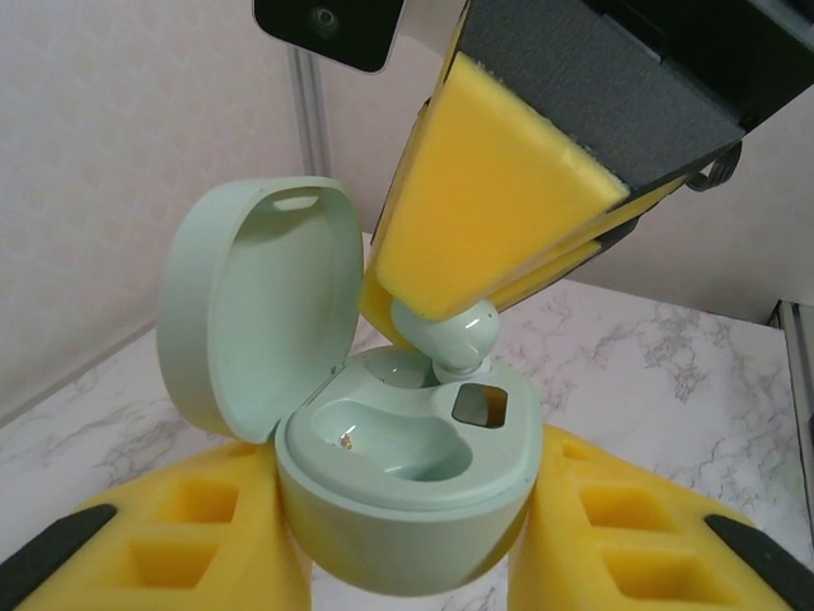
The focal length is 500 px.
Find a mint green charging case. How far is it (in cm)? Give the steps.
Pixel: (405, 490)
Opposite edges: (184, 222), (502, 556)
Apparent span = √((502 - 184)² + (556 - 222)²) = 461 px
Actual span ≈ 5.9 cm
Depth = focal length · actual span / apparent span = 500 · 5.9 / 461 = 6.4 cm
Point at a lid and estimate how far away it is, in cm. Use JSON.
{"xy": [258, 298], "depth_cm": 8.3}
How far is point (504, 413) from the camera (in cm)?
8.2
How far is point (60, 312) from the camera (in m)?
0.561
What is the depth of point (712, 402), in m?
0.503
